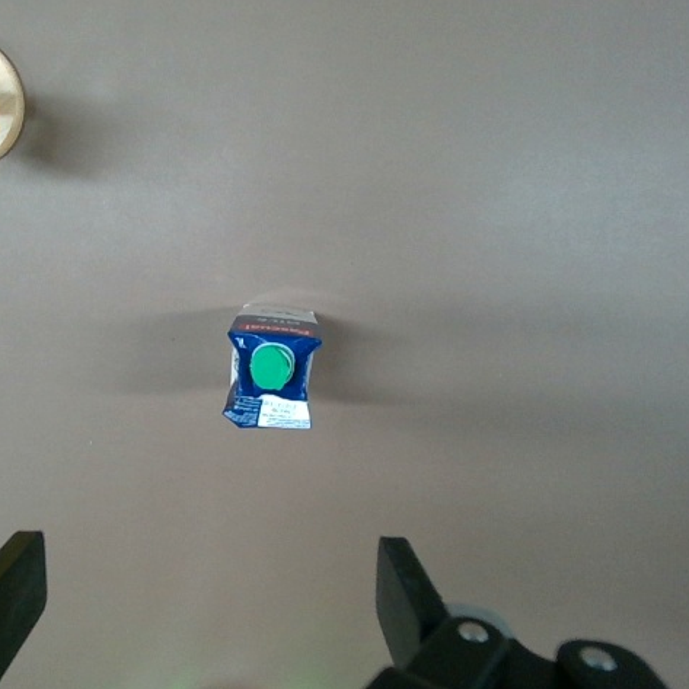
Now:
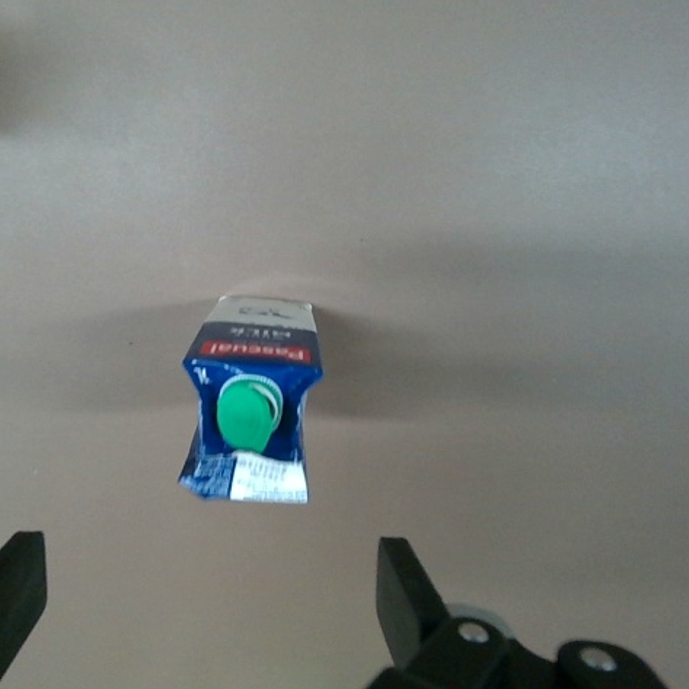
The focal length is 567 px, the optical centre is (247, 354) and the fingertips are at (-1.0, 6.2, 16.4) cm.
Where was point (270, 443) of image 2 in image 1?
[285, 387]
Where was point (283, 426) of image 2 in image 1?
[295, 377]
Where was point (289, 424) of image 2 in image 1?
[299, 375]
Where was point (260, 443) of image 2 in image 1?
[279, 385]
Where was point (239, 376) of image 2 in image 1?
[265, 343]
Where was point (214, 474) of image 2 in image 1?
[247, 409]
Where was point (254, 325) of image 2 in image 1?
[273, 317]
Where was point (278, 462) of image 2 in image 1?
[291, 401]
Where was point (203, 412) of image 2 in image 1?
[240, 367]
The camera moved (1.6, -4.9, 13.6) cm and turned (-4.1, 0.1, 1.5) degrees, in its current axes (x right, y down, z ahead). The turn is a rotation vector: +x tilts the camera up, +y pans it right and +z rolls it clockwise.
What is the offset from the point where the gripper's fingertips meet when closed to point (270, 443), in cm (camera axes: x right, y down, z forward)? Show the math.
Match in image 1: (285, 387)
Lens distortion: small
Without the rotation = (285, 387) rotated by (4.1, -0.1, -1.5) degrees = (284, 345)
Disparity in y = 345 − 443 = -98 px
Pixels from centre = 345 − 354 = -9 px
Depth = (focal length × move down − pixels from centre × move ahead) / disparity = (567 × (-4.9) − (-9) × 13.6) / (-98) = (-2778.3 − (-122.4)) / (-98) = -2655.9 / (-98) = 27.1 cm
Right of the camera = (x − centre x) × depth / focal length = (270 − 247) × 27.1 / 567 = 1.1 cm
Down from the camera = (y − centre y) × depth / focal length = (443 − 354) × 27.1 / 567 = 4.3 cm
From the fingertips = (right, down, depth) − fingertips = (1.1, 4.3, 27.1) − (-1.0, 6.2, 16.4) = (2.1, -1.9, 10.7) cm
Is that point where the fingertips would close? no
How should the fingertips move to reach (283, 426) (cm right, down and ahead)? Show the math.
Match in image 1: (295, 377)
Lens distortion: small
Without the rotation = (295, 377) rotated by (4.1, -0.1, -1.5) degrees = (294, 335)
Disparity in y = 335 − 426 = -91 px
Pixels from centre = 335 − 354 = -19 px
Depth = (focal length × move down − pixels from centre × move ahead) / disparity = (567 × (-4.9) − (-19) × 13.6) / (-91) = (-2778.3 − (-258.4)) / (-91) = -2519.9 / (-91) = 27.7 cm
Right of the camera = (x − centre x) × depth / focal length = (283 − 247) × 27.7 / 567 = 1.8 cm
Down from the camera = (y − centre y) × depth / focal length = (426 − 354) × 27.7 / 567 = 3.5 cm
From the fingertips = (right, down, depth) − fingertips = (1.8, 3.5, 27.7) − (-1.0, 6.2, 16.4) = (2.8, -2.7, 11.3) cm
Is that point where the fingertips would close? no
